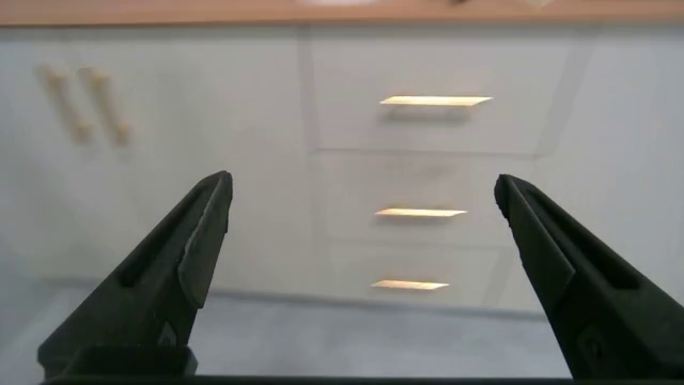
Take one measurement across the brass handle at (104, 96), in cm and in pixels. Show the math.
Actual span ≈ 13.3 cm
Edge pixels: (90, 67), (126, 139)
Span in the image = √((126 − 90)² + (139 − 67)²) = 80 px
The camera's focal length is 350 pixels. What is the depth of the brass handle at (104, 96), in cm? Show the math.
Depth = focal length × actual span / span in the image = 350 × 13.3 / 80 = 58.2 cm
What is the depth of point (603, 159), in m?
0.594
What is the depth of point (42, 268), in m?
0.928
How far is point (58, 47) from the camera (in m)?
0.560
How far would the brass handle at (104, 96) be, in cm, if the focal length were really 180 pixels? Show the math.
Depth = focal length × actual span / span in the image = 180 × 13.3 / 80 = 29.9 cm
